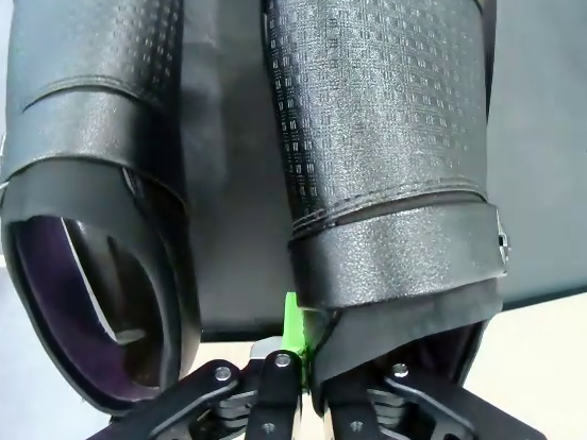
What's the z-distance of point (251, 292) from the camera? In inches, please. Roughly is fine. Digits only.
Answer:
9
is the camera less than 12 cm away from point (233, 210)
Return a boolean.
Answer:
false
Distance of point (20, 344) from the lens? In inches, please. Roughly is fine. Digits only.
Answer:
46
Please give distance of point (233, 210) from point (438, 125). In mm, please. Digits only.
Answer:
136
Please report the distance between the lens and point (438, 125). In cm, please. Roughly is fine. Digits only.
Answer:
9
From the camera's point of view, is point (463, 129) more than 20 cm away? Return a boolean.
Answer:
false
